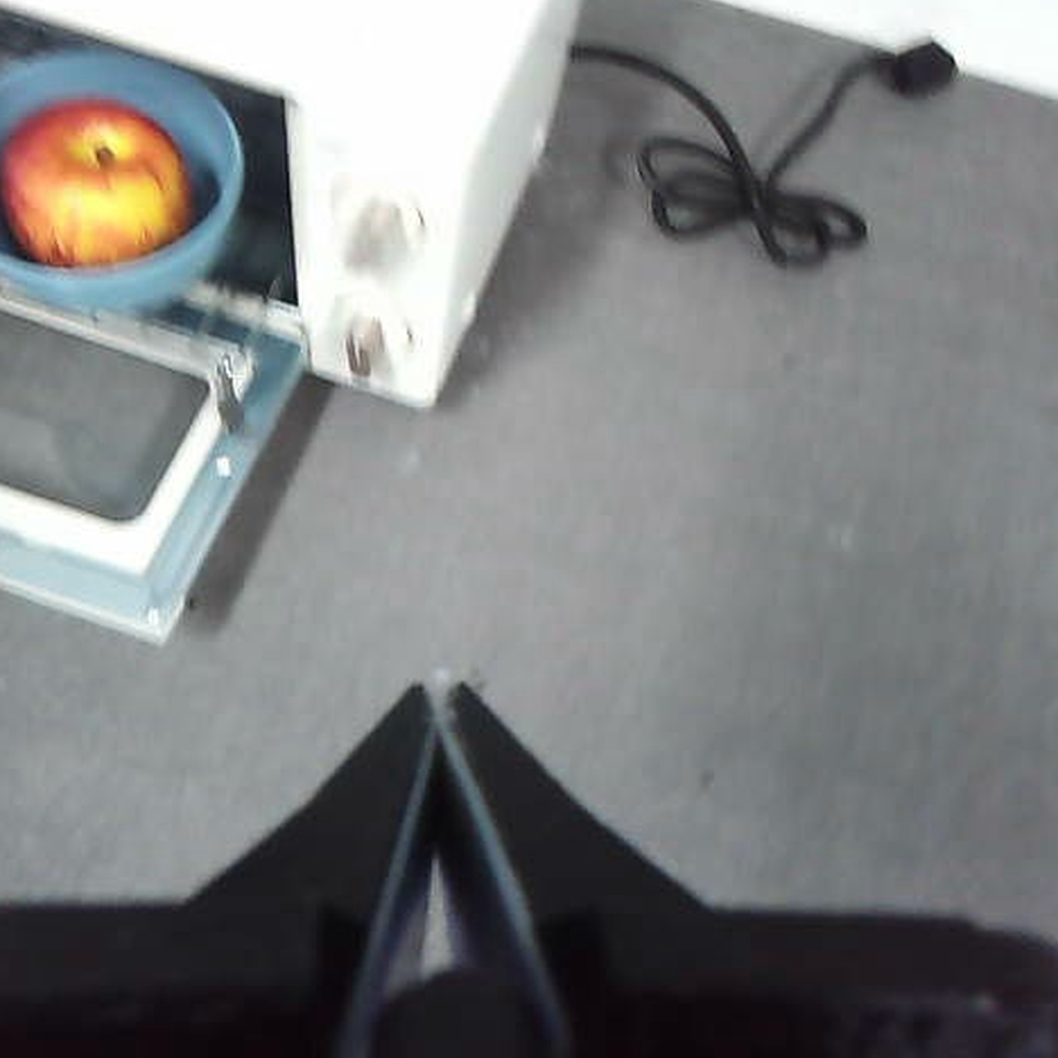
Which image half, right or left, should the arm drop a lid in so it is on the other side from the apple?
right
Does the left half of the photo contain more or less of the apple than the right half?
more
